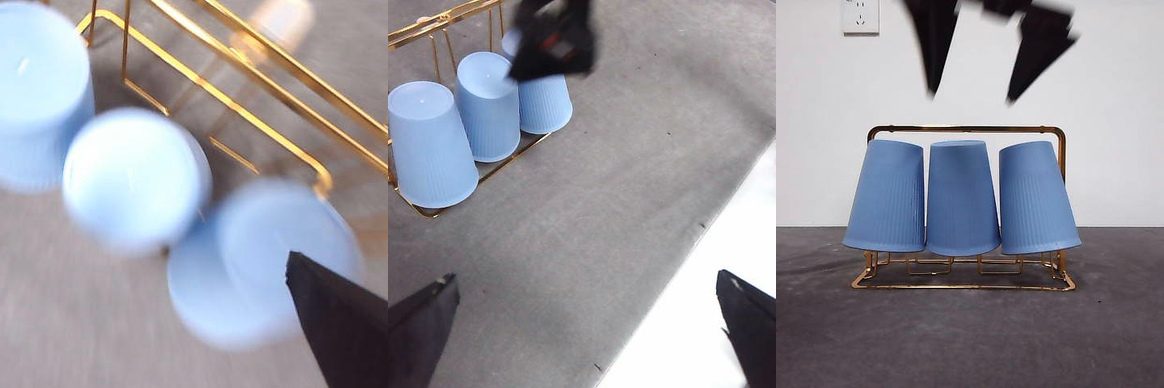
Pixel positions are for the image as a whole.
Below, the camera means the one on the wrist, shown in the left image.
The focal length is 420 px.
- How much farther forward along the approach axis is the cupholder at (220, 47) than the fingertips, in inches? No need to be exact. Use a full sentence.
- The forward distance from the fingertips along the approach axis to the cupholder at (220, 47) is 2 inches.
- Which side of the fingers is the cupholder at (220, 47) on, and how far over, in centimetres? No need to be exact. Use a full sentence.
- To be in line with the cupholder at (220, 47), the fingertips should slide 3 centimetres to the right.
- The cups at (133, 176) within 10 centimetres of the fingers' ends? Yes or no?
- Yes
